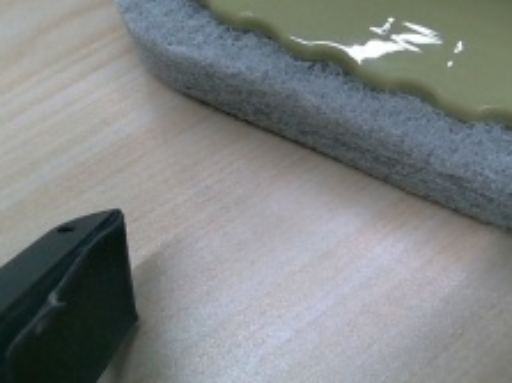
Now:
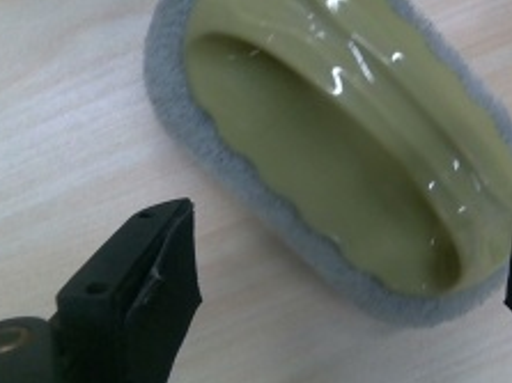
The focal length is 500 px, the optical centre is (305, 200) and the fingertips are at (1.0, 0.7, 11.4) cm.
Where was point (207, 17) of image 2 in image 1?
out of view
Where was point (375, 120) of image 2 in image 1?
out of view
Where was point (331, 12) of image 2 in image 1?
out of view
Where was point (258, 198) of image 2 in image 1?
[287, 70]
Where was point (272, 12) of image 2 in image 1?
out of view
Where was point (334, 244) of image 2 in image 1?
[425, 92]
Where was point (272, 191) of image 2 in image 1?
[301, 53]
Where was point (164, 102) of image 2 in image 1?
[141, 7]
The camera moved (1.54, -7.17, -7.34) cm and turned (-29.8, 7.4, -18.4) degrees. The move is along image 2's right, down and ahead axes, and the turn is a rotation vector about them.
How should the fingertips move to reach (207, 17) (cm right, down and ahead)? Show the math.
Same point in image 1: out of view, so can't triangulate
Depth by eye ≈ 12.3 cm
Right of the camera = (x - centre x) × depth / focal length = (207 - 305) × 12.3 / 500 = -2.4 cm
Down from the camera = (y - centre y) × depth / focal length = (17 - 200) × 12.3 / 500 = -4.5 cm
Offset = (right, down, depth) - fingertips = (-2.4, -4.5, 12.3) - (1.0, 0.7, 11.4) = (-3.4, -5.2, 0.9) cm
Would closing now pinch that exact spot? no
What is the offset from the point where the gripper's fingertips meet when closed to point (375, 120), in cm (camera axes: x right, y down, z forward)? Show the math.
Same point in image 1: out of view, so can't triangulate
Depth by eye ≈ 12.5 cm
Right of the camera = (x - centre x) × depth / focal length = (375 - 305) × 12.5 / 500 = 1.8 cm
Down from the camera = (y - centre y) × depth / focal length = (120 - 200) × 12.5 / 500 = -2.0 cm
Offset = (right, down, depth) - fingertips = (1.8, -2.0, 12.5) - (1.0, 0.7, 11.4) = (0.8, -2.7, 1.1) cm
Would closing now pinch that exact spot? no
